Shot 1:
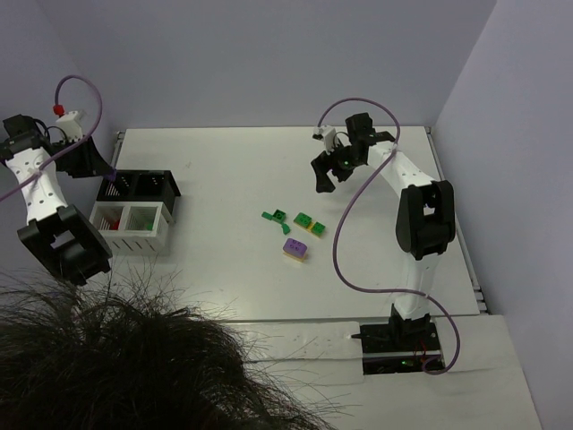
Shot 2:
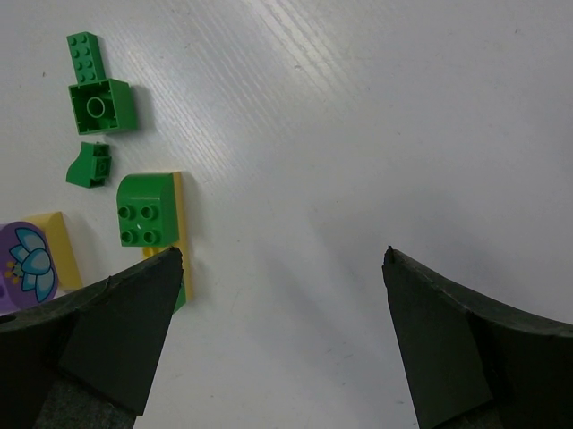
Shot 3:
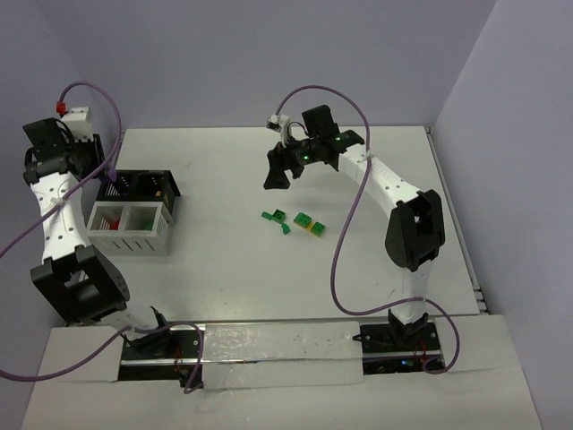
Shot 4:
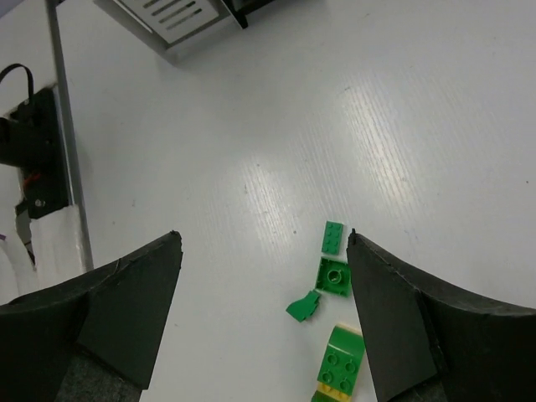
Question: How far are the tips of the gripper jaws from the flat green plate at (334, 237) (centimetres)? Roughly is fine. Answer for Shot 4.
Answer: 19

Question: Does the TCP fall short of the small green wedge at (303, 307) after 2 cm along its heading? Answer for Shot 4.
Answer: Yep.

